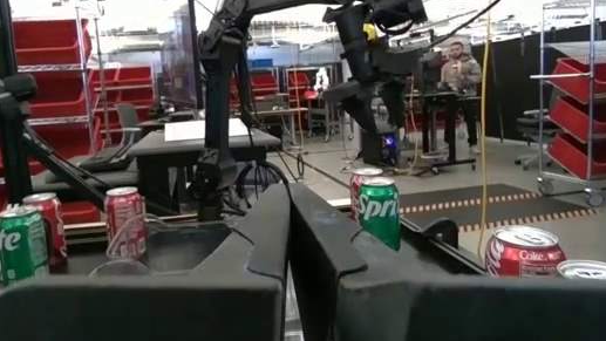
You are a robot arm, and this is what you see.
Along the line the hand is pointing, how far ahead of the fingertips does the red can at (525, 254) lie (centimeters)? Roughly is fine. 20cm
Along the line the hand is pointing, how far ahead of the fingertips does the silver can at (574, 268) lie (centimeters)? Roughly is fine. 16cm
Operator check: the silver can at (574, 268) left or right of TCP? Right
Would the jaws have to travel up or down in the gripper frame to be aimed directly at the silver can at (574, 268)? Down
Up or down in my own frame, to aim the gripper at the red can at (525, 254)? Down
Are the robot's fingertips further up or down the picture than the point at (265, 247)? Up
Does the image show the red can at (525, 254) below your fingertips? Yes
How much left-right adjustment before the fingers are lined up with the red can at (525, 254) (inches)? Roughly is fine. Right: 10in
